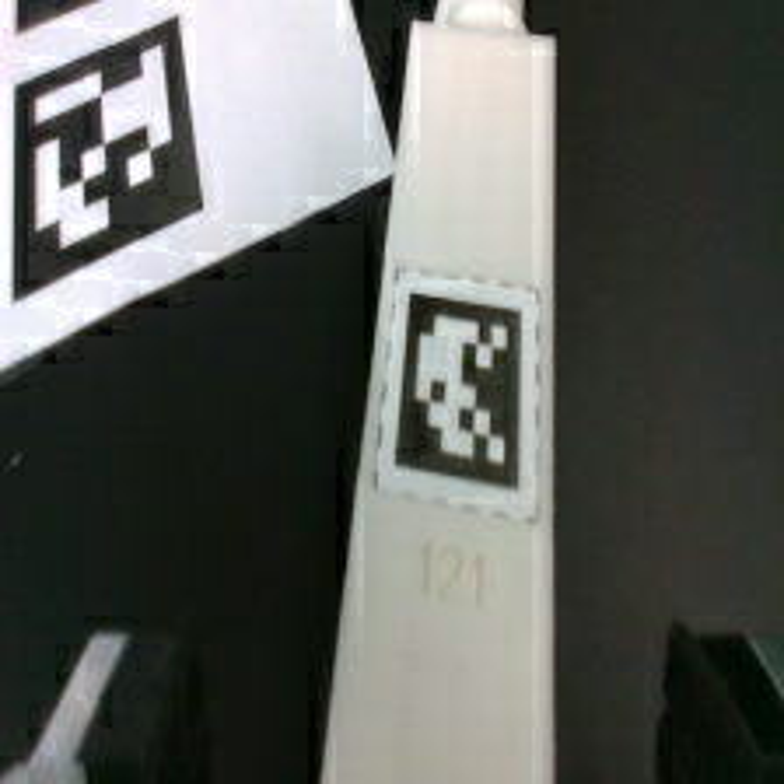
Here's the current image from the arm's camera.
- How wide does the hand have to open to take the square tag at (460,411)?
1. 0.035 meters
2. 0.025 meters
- 2.
